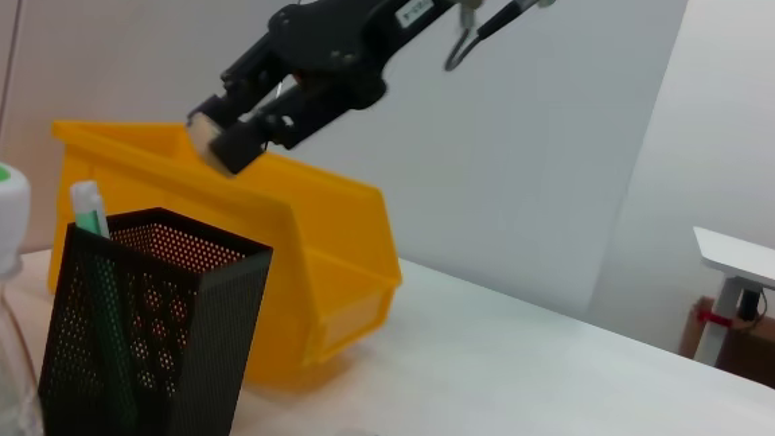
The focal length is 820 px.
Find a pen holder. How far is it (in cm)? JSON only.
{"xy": [156, 303], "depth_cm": 36.6}
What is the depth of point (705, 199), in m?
2.485
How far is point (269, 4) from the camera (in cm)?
87.2
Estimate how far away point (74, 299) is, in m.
0.377
